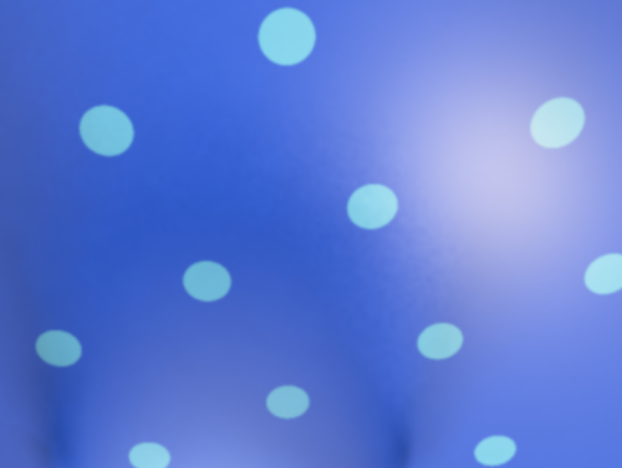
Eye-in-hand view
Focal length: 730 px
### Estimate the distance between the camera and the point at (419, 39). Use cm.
about 7.5 cm

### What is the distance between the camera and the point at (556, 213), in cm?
about 8.6 cm

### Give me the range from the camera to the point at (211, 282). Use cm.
about 8.8 cm

